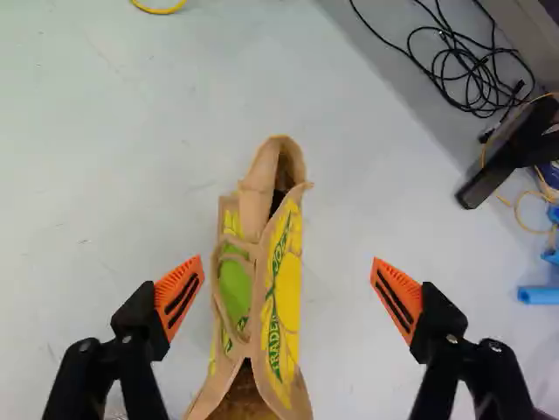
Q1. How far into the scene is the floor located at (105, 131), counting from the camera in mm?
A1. 545

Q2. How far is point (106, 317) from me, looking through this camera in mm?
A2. 530

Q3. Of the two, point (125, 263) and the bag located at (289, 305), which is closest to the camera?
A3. bag located at (289, 305)

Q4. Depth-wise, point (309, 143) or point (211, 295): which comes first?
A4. point (211, 295)

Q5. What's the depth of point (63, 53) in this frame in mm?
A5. 535

